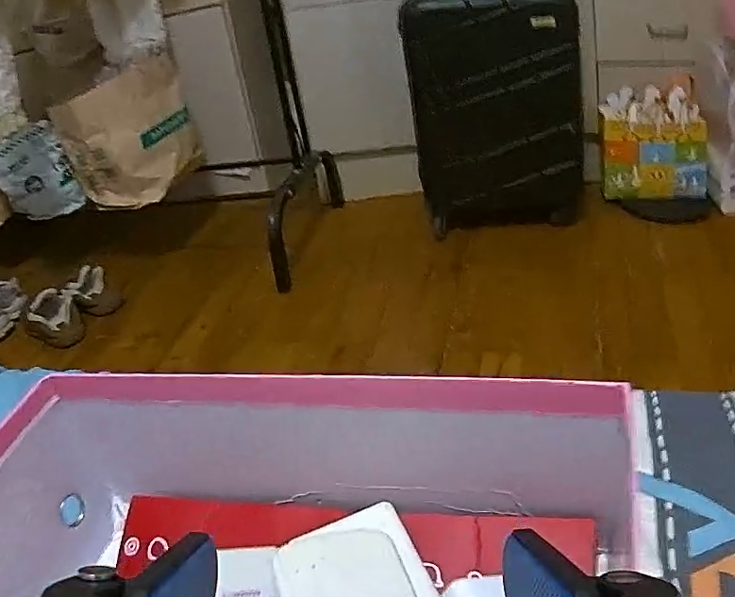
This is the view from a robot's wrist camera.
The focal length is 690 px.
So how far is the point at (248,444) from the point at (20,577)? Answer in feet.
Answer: I get 0.5 feet.
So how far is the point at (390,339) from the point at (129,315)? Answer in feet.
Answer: I get 1.9 feet.
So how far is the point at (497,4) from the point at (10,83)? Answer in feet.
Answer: I get 3.2 feet.
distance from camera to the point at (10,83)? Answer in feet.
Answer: I'd estimate 4.0 feet.
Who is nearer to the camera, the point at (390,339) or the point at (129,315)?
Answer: the point at (390,339)
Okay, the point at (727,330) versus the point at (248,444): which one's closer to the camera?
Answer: It's the point at (248,444).
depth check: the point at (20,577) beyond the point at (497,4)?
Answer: Nope.
